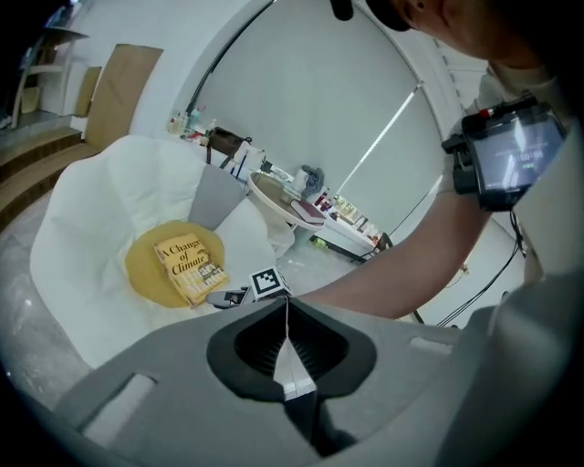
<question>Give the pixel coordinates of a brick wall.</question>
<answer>I don't see a brick wall.</answer>
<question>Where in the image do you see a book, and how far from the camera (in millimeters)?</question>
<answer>(189,268), 377 mm</answer>
